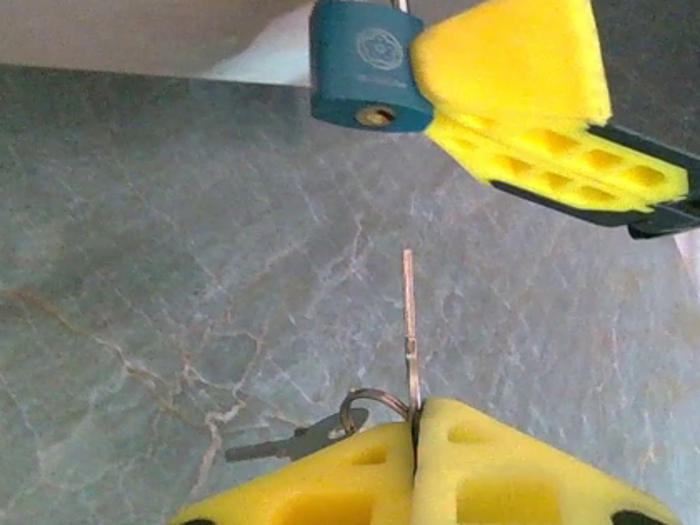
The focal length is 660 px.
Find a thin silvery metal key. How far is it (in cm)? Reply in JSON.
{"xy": [309, 437], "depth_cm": 20.2}
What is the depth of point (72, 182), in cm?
17.0
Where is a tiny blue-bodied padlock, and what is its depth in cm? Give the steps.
Position in the image: (365, 87)
Edge pixels: (310, 44), (409, 44)
Apparent span = 409 - 310 = 99 px
Actual span ≈ 2.0 cm
Distance = focal length · actual span / apparent span = 660 · 2.0 / 99 = 13.3 cm
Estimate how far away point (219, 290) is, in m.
0.197
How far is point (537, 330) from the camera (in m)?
0.365
